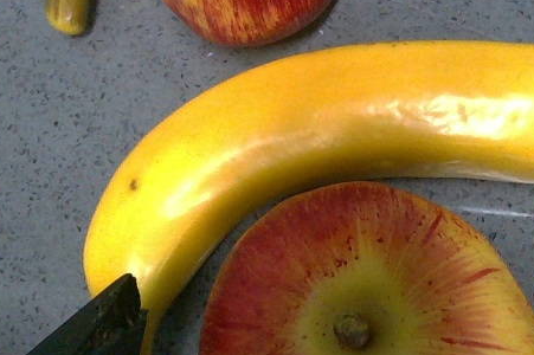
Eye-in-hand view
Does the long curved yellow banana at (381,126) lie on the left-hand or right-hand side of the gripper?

right

